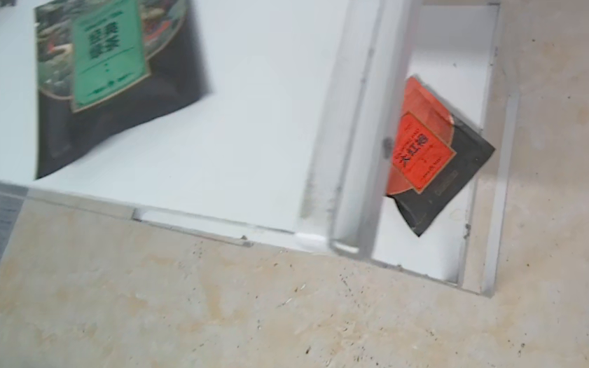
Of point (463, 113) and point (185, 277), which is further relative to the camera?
point (185, 277)

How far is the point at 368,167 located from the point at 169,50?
0.368 feet

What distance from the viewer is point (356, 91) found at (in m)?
0.142

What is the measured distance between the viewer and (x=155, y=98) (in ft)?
0.695

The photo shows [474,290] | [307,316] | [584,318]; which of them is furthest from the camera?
[307,316]

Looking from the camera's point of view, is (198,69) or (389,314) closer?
(198,69)

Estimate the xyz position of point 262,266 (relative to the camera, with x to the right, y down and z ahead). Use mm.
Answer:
(-28, 86, 570)

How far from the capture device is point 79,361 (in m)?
0.670

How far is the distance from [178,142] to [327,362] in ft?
1.187

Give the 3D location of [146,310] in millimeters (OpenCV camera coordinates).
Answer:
(-163, 138, 639)

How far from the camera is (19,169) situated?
0.248m

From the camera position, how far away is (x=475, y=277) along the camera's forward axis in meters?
0.440

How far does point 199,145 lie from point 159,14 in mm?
67

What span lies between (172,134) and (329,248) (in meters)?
0.096

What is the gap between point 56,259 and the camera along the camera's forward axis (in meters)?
0.736

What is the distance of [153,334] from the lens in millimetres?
625

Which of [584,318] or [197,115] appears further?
[584,318]

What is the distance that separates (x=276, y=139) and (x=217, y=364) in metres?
0.443

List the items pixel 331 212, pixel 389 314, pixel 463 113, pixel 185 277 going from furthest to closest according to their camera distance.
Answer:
1. pixel 185 277
2. pixel 389 314
3. pixel 463 113
4. pixel 331 212

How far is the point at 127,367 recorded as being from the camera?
0.632 meters

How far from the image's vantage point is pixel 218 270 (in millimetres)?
601

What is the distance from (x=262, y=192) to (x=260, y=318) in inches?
15.79

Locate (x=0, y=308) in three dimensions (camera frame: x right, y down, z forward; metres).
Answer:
(-0.371, 0.148, 0.763)
